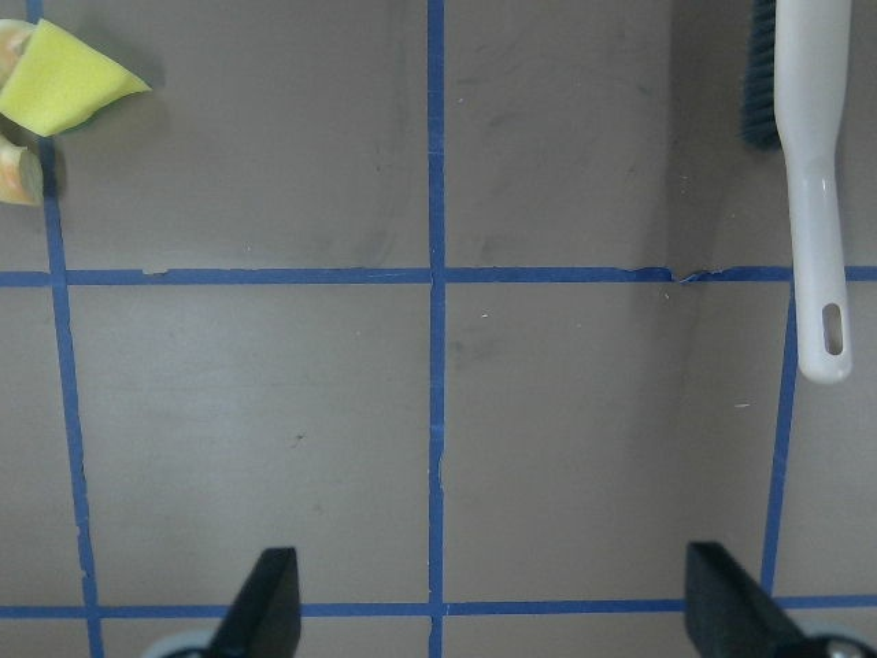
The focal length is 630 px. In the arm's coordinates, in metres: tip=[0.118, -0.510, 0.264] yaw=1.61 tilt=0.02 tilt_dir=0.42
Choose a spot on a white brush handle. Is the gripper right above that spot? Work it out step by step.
White brush handle: pixel (811, 54)
Spot straight below the gripper: (457, 370)
Error right in the image ≈ 0.193 m
Error up in the image ≈ 0.183 m
Image right, in the arm's axes = (cos(yaw), sin(yaw)) = (cos(1.61), sin(1.61)) = (-0.039, 0.999)
Image up, in the arm's axes = (-sin(yaw), cos(yaw)) = (-0.999, -0.039)
Move = error right × image right + error up × image up = 0.193 × (-0.039, 0.999) + 0.183 × (-0.999, -0.039) = (-0.190, 0.186) m
Goal = tip + move = (0.118, -0.510) + (-0.190, 0.186) = (-0.072, -0.324) m
Length of the move = √((-0.190)² + 0.186²) = 0.266 m
Lined up (within 0.02 m)? 0.266 ≥ 0.02, so no
